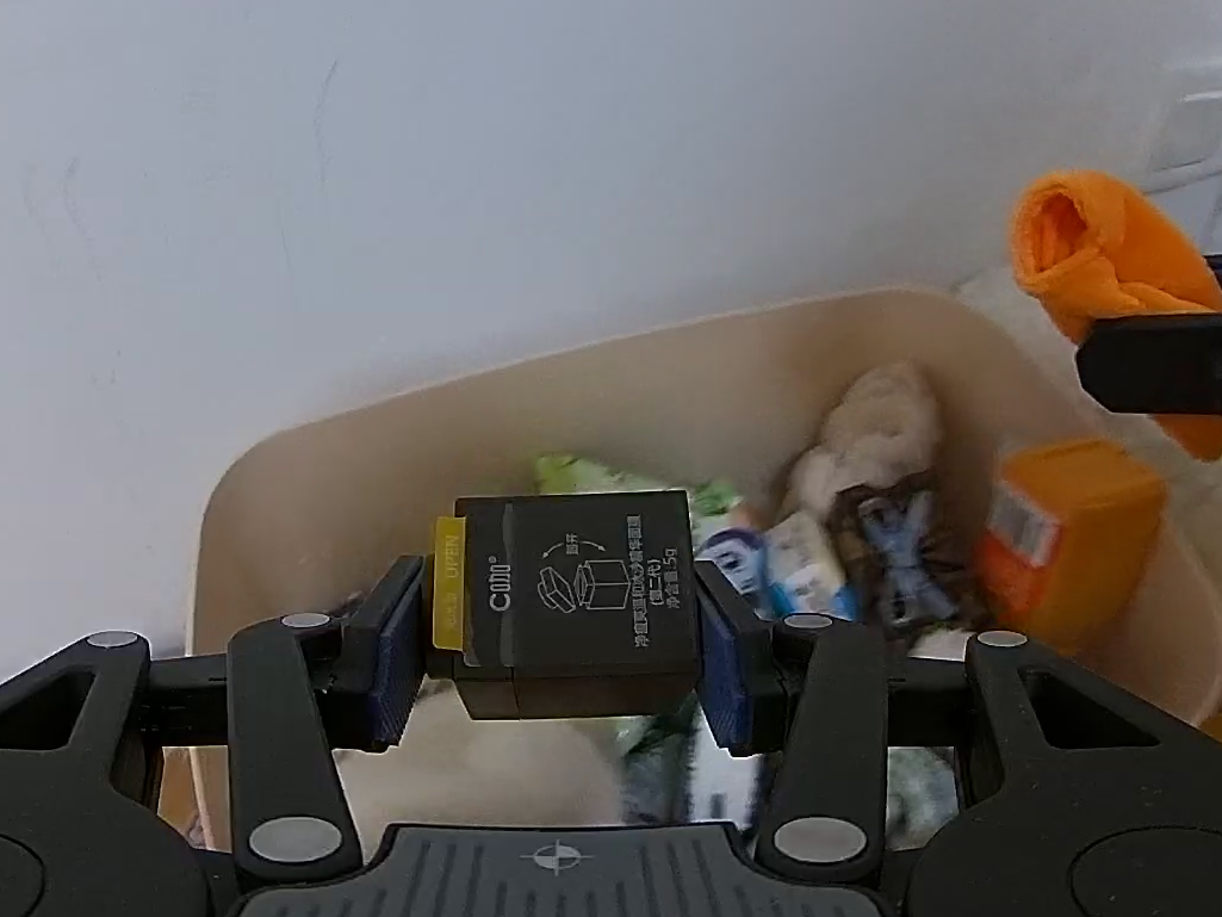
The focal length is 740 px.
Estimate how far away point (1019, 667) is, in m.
0.079
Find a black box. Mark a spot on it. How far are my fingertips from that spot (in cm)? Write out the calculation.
Where the fingertips would meet: pixel (554, 571), depth ~ 13.1 cm
Black box: pixel (577, 590), depth ~ 11.5 cm
Forward = object depth - fingertip depth = 11.5 - 13.1 = -1.6 cm
Right of the fingertips ~ 0.4 cm
Down from the fingertips ~ -0.1 cm
Total distance = sqrt(forward**2 + right**2 + down**2) = sqrt((-1.6)**2 + 0.4**2 + (-0.1)**2) = 1.7 cm
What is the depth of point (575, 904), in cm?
5.4
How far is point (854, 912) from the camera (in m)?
0.050
